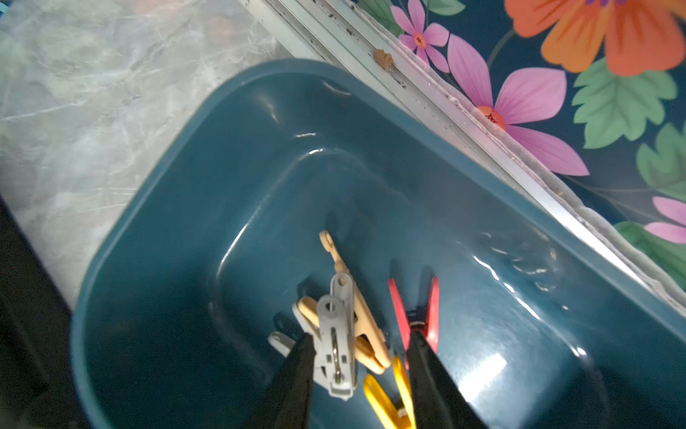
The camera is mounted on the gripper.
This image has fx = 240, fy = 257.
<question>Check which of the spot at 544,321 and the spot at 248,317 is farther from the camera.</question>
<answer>the spot at 248,317</answer>
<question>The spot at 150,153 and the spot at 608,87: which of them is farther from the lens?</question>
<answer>the spot at 150,153</answer>
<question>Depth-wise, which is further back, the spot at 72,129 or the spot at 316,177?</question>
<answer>the spot at 72,129</answer>
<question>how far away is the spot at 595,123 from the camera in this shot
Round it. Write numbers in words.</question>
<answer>thirteen centimetres</answer>
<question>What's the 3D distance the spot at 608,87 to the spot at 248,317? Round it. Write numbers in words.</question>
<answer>twenty-three centimetres</answer>
